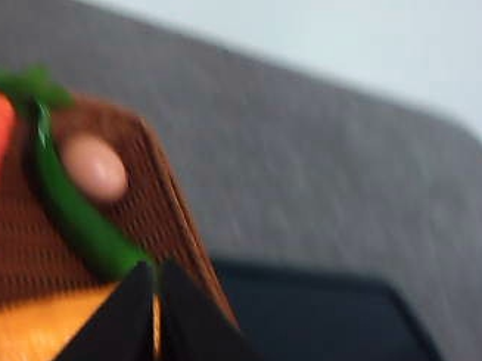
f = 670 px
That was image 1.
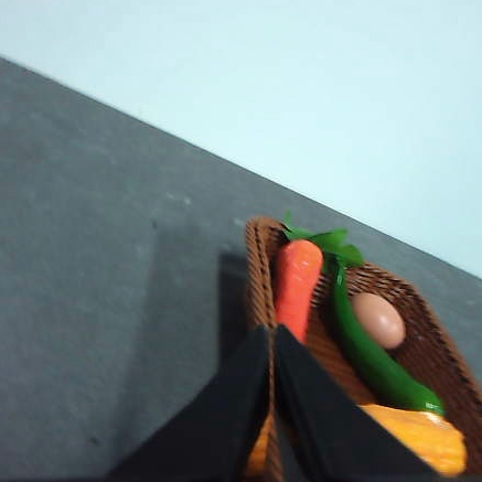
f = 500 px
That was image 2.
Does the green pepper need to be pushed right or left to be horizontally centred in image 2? Left
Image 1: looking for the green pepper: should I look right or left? Left
